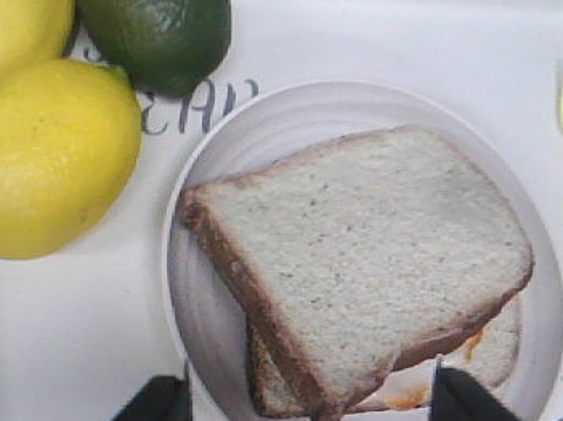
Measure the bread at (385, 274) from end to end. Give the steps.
True span ≈ 10.2 cm
Edges: (306, 151), (436, 353)
Span in pixels = sqrt((436 - 306)^2 + (353 - 151)^2) = 240 px
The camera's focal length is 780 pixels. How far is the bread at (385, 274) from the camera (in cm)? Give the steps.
Distance = focal length * true span / span in pixels = 780 * 10.2 / 240 = 33.1 cm
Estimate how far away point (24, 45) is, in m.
0.30
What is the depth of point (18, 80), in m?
0.29
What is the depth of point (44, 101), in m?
0.28
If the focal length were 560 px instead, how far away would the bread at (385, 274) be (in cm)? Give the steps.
Distance = focal length * true span / span in pixels = 560 * 10.2 / 240 = 23.8 cm
